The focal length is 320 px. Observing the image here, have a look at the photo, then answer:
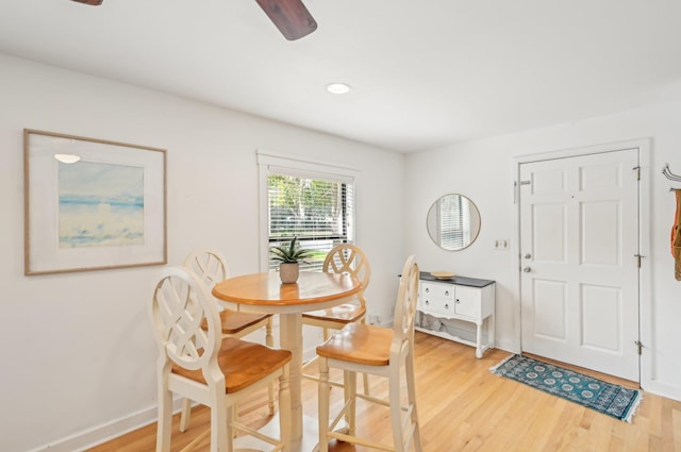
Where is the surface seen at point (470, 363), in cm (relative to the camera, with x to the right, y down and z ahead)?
(128, 135, 315)

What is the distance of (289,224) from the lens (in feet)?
10.2

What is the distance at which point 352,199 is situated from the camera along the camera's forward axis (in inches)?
146

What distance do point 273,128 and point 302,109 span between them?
0.43m

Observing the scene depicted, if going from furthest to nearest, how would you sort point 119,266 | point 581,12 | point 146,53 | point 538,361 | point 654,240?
point 538,361 > point 654,240 > point 119,266 > point 146,53 > point 581,12

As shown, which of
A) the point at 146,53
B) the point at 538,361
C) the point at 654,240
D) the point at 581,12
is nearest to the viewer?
the point at 581,12

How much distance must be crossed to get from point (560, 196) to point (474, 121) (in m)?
1.12

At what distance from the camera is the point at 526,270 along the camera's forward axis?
3332 millimetres

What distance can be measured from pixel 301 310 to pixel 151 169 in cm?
157

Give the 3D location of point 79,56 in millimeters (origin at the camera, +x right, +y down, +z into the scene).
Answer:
(-1488, -964, 1824)

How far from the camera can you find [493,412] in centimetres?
233

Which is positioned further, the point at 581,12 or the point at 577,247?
the point at 577,247

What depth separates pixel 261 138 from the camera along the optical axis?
2887 millimetres

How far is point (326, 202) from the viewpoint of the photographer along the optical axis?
3482 mm

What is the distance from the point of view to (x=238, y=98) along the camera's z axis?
2.44m

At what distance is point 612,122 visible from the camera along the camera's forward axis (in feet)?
9.20

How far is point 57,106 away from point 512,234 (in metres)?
3.91

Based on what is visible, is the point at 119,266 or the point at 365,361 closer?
the point at 365,361

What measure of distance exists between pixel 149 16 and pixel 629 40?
2.42 m

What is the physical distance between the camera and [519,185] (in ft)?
11.0

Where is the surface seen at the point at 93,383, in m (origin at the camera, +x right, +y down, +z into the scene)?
(-1.57, 1.00, 2.03)

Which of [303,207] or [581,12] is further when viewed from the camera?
[303,207]

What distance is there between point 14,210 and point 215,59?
4.64 feet
